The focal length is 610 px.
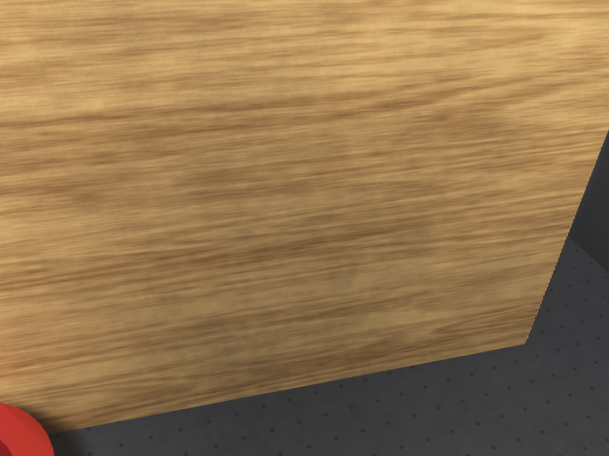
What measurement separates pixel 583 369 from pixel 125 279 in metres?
0.33

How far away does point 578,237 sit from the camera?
548 mm

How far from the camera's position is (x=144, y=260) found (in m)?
0.32

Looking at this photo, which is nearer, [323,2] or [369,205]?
[323,2]

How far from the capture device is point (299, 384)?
0.41 metres

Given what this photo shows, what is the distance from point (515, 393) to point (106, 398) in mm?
271

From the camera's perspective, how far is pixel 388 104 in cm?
29.7

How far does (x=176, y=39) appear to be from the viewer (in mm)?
251

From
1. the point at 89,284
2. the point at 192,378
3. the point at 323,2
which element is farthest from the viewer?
the point at 192,378

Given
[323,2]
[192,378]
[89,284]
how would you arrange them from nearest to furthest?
[323,2] → [89,284] → [192,378]

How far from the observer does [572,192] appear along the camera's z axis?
1.206 feet

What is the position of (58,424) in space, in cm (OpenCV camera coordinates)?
(-15.3, 12.2, 37.4)

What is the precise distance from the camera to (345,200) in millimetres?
325

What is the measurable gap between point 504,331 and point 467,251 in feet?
0.32

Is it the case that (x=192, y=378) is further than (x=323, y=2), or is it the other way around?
(x=192, y=378)

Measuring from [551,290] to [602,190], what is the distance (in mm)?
96

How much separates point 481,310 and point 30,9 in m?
0.32

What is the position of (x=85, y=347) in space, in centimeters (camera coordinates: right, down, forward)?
(-12.4, 6.8, 34.1)

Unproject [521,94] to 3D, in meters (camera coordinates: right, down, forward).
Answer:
(0.111, -0.069, 0.313)

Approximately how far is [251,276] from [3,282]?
0.416 ft

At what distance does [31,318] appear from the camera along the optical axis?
319mm

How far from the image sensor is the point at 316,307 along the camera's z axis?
14.59 inches
